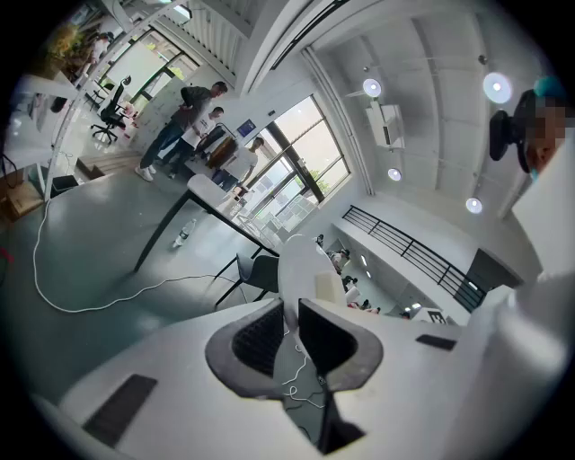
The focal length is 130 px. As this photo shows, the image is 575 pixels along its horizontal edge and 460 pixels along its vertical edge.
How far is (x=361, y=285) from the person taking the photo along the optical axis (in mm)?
5632

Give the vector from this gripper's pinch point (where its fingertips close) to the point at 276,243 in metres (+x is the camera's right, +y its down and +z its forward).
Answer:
(-0.150, 0.082, 1.288)

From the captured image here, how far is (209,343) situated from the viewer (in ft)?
0.143

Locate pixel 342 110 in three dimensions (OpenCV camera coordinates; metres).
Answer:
(1.710, -3.866, 3.375)

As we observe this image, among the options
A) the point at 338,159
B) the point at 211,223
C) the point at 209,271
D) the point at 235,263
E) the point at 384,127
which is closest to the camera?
the point at 209,271

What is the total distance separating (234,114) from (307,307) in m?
4.292

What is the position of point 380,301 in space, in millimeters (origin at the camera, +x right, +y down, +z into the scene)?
(4020, 3177, 4946)

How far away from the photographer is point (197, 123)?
5.920 ft

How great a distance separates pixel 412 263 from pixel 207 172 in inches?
259.84

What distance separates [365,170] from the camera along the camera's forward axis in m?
4.896

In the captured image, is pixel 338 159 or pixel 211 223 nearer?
pixel 211 223

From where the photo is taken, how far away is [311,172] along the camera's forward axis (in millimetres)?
4814

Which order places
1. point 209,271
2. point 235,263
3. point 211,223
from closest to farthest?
point 209,271 → point 235,263 → point 211,223

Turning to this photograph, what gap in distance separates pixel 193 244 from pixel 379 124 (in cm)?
546.5

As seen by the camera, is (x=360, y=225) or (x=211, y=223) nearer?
(x=211, y=223)

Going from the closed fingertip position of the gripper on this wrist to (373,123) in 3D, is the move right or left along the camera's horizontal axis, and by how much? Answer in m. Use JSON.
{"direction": "right", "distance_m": 2.644}

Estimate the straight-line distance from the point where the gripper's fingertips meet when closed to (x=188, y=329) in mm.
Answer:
85

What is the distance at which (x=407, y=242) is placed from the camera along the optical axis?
3.764 m

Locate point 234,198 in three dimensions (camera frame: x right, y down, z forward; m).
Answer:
(-1.695, -0.989, 3.950)

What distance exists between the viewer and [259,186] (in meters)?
4.288

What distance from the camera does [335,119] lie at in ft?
12.509

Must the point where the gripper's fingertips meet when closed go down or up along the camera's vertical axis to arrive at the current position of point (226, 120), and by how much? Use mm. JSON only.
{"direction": "up", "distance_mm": 2862}

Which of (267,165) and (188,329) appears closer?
(188,329)

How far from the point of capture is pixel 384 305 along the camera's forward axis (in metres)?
4.768

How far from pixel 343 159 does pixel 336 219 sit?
2608 millimetres

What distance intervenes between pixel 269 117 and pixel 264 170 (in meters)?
1.600

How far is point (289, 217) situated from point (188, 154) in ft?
10.383
